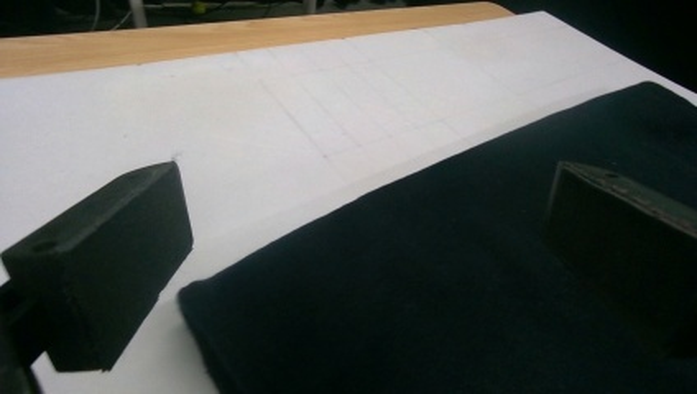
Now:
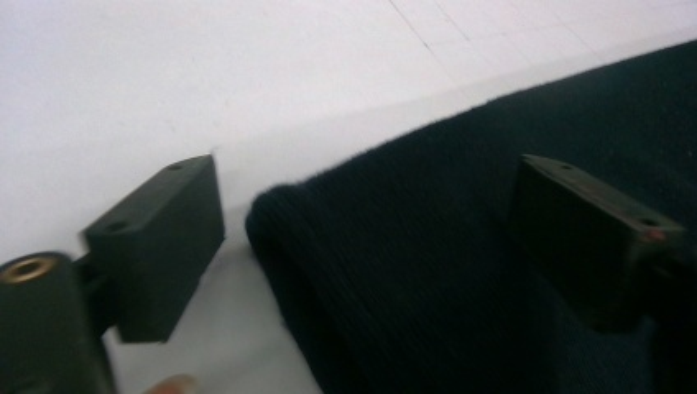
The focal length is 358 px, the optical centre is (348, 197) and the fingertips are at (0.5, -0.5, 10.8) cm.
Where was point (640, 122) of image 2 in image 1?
[482, 192]
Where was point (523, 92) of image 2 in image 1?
[396, 182]
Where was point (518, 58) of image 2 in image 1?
[400, 154]
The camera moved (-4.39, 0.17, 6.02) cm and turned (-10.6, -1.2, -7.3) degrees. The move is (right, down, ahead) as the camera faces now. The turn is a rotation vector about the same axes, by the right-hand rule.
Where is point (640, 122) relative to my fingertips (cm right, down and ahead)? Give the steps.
Match in image 1: (482, 192)
Lens distortion: small
Without the rotation = (482, 192) rotated by (10.6, 1.2, 7.3) degrees = (497, 143)
Shift in x = 497 - 640 = -143 px
Pixels from centre = 497 - 348 = 149 px
Depth = (focal length · move right - pixels from centre · move ahead) / shift = (358 · (-4.39) - 149 · 6.02) / (-143) = (-1571.62 - 896.98) / (-143) = -2468.6 / (-143) = 17.3 cm
Right of the camera ≈ 14.3 cm
Down from the camera ≈ -3.7 cm
From the fingertips = (right, down, depth) - fingertips = (14.3, -3.7, 17.3) - (0.5, -0.5, 10.8) = (13.8, -3.2, 6.5) cm
Between the fingers? no
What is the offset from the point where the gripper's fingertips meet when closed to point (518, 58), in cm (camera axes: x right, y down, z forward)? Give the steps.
Match in image 1: (400, 154)
Lens distortion: small
Without the rotation = (400, 154) rotated by (10.6, 1.2, 7.3) degrees = (419, 92)
Shift in x = 419 - 518 = -99 px
Pixels from centre = 419 - 348 = 71 px
Depth = (focal length · move right - pixels from centre · move ahead) / shift = (358 · (-4.39) - 71 · 6.02) / (-99) = (-1571.62 - 427.42) / (-99) = -1999.04 / (-99) = 20.2 cm
Right of the camera = (x - centre x) · depth / focal length = (518 - 348) · 20.2 / 358 = 9.6 cm
Down from the camera = (y - centre y) · depth / focal length = (58 - 197) · 20.2 / 358 = -7.8 cm
From the fingertips = (right, down, depth) - fingertips = (9.6, -7.8, 20.2) - (0.5, -0.5, 10.8) = (9.1, -7.3, 9.4) cm
Between the fingers? no
